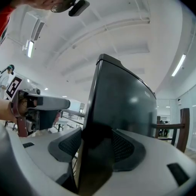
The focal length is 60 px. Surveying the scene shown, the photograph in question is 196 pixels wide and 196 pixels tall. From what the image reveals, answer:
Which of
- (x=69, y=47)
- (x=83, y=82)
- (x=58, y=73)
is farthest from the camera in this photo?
(x=83, y=82)

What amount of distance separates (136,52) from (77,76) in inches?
174.25

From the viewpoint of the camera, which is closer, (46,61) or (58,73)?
(46,61)

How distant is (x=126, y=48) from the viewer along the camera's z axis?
188.7cm

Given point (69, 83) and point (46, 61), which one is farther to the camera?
point (69, 83)

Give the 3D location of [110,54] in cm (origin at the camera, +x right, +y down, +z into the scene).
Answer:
(62.5, -208.0, 237.2)

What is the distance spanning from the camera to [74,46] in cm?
188.8

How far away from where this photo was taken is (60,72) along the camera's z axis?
3935 millimetres

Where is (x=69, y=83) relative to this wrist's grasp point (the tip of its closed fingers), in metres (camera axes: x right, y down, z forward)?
(-2.922, -1.524, 5.312)

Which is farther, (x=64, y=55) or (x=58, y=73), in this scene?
(x=58, y=73)

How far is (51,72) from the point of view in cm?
373.0

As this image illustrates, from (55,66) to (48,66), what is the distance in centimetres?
61.3

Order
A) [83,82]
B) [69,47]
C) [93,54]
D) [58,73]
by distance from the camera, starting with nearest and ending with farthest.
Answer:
1. [69,47]
2. [93,54]
3. [58,73]
4. [83,82]

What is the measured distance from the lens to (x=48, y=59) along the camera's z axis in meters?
2.51

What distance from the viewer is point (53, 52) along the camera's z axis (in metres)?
2.13

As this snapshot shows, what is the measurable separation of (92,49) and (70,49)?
3.489 feet

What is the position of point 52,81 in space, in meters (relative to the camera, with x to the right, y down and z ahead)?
(-4.519, -1.722, 4.757)

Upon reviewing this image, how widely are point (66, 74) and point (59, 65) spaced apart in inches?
39.87

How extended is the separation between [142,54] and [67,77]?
17.707 ft

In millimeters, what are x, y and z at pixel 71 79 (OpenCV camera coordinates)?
(-2497, -1723, 5021)

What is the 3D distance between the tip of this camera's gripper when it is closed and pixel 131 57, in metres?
3.41

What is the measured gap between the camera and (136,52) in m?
1.83

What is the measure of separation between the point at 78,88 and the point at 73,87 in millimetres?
526

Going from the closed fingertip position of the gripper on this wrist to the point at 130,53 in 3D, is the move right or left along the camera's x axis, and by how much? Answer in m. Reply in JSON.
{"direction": "right", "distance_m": 1.396}

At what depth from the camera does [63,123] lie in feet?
3.96

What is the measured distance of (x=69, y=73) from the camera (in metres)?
3.98
